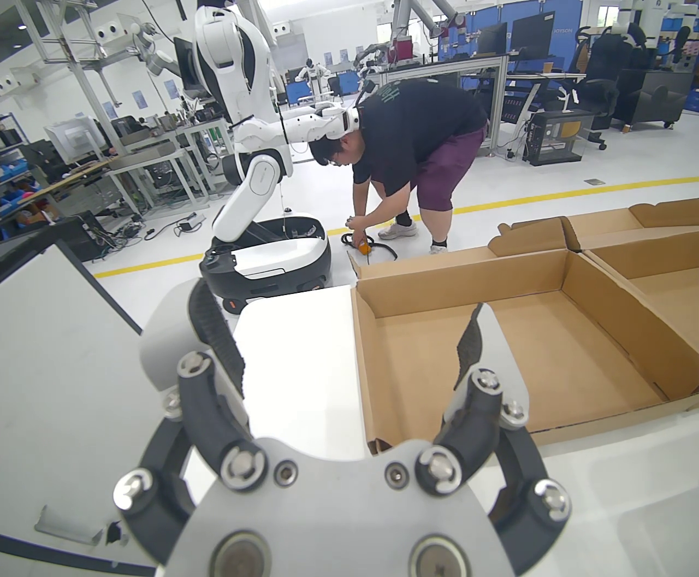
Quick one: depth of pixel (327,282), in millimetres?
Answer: about 1610 millimetres
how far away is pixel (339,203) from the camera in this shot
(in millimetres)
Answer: about 2592 millimetres
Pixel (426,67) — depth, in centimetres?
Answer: about 241.2 centimetres
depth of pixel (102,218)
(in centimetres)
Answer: about 367.6 centimetres
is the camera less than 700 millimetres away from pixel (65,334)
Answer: yep
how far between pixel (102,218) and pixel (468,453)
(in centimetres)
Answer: about 519.8 centimetres
